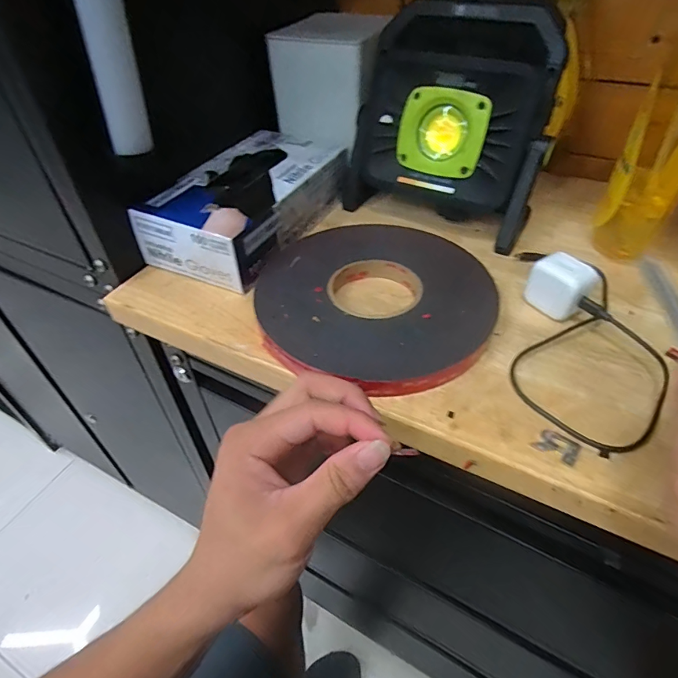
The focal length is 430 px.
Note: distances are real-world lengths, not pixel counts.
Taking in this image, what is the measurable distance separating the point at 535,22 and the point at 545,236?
19.3 cm

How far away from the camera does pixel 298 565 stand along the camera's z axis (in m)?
0.21

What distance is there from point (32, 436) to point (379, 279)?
138.5 cm

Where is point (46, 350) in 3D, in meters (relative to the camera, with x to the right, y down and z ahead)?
(-0.533, 0.021, 0.782)

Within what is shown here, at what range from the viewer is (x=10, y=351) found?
105.4 cm

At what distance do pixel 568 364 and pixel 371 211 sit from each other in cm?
28.2

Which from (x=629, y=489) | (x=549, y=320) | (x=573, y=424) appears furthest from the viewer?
(x=549, y=320)

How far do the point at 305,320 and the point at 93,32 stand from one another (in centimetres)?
25.1

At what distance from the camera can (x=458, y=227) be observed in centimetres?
48.2

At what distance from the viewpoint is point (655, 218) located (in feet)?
1.33

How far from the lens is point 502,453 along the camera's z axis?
0.29 metres

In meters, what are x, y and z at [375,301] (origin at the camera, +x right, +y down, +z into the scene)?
(0.033, -0.035, 0.392)

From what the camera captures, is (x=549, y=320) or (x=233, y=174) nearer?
(x=549, y=320)

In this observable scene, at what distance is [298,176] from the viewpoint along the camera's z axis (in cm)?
44.4

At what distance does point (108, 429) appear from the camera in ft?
3.01

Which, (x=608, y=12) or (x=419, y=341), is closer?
(x=419, y=341)

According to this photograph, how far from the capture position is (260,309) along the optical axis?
0.37 meters

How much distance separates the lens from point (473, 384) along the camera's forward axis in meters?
0.32

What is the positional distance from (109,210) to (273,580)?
347 mm

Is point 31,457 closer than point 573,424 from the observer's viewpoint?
No

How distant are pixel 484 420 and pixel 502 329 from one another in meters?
0.10

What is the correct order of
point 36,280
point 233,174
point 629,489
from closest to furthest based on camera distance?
point 629,489 → point 233,174 → point 36,280

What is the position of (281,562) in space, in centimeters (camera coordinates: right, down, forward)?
(-2.8, 10.8, 20.7)
